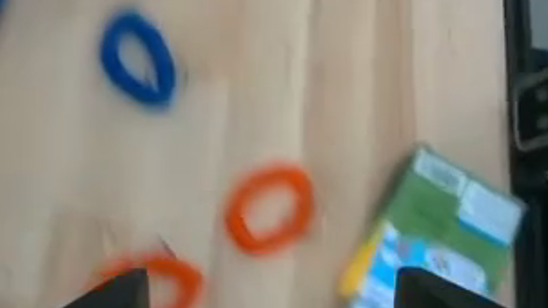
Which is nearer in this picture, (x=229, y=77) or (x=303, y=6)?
(x=229, y=77)

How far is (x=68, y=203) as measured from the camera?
301 millimetres

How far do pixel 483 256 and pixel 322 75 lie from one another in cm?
14.1

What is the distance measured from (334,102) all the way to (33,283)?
20.2cm

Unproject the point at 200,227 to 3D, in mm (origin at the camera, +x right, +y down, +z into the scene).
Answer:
(-41, 40, 318)

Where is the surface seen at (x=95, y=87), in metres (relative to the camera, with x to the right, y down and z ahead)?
(-0.100, -0.037, 0.324)

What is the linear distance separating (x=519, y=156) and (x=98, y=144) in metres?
0.260

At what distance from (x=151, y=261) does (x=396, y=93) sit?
0.187 metres

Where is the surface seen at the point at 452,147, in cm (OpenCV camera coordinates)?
(11.2, -0.3, 38.2)

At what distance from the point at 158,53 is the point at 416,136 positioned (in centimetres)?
16.6

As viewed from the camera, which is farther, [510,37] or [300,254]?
[510,37]

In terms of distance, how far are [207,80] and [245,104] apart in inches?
1.03

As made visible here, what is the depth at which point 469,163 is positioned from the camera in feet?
1.253

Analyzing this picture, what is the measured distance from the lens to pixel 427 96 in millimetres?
388

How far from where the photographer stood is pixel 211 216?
32.2 centimetres

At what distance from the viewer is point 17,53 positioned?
31.6 cm

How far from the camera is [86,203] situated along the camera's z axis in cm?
30.3

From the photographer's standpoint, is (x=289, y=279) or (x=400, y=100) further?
(x=400, y=100)

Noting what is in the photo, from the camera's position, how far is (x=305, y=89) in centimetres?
36.3

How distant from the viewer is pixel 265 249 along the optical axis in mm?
323

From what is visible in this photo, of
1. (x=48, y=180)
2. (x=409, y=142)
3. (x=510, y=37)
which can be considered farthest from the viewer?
(x=510, y=37)

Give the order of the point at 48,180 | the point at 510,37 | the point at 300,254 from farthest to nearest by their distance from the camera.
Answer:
the point at 510,37, the point at 300,254, the point at 48,180

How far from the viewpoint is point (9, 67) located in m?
0.312
